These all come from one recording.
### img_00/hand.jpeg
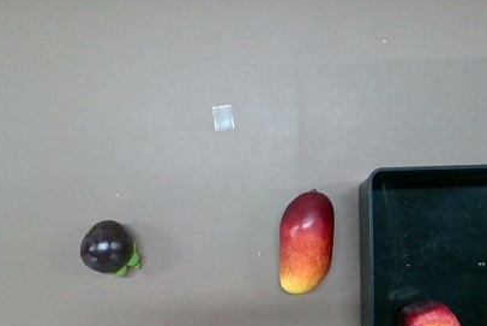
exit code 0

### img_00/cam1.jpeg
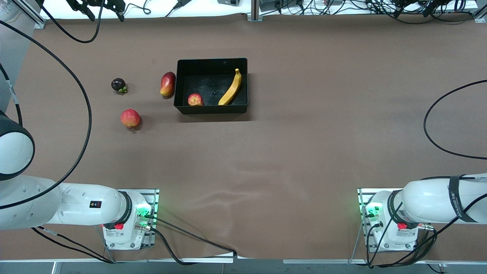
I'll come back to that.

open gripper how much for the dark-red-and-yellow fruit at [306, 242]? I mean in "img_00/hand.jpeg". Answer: Somewhere near 0.060 m.
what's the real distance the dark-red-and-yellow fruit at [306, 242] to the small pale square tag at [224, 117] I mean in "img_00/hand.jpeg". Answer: Best guess: 0.185 m.
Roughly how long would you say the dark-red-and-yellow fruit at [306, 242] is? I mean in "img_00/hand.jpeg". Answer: It's about 0.117 m long.
